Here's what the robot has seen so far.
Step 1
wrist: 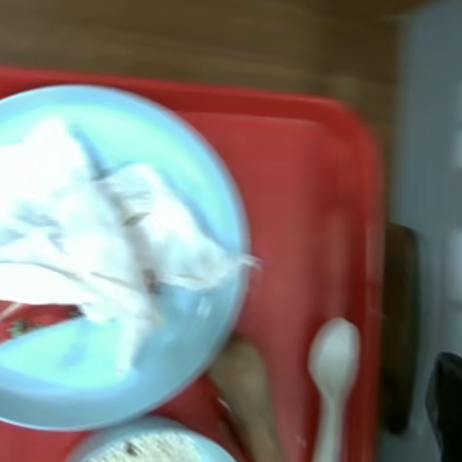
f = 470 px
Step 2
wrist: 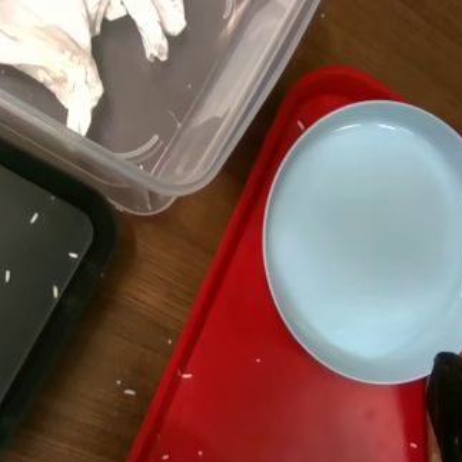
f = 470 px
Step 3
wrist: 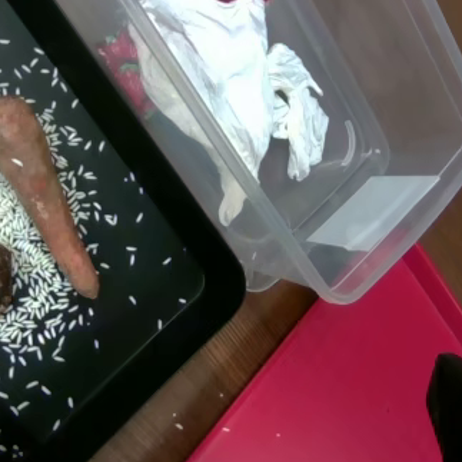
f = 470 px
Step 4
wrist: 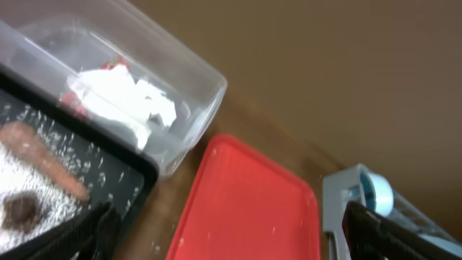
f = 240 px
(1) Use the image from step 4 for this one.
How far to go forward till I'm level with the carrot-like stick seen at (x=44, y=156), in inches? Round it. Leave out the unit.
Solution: 6
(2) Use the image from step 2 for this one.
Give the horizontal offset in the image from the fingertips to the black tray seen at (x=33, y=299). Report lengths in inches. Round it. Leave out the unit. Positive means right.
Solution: -4
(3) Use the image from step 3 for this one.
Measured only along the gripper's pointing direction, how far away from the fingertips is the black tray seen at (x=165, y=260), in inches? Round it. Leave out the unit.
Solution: 8
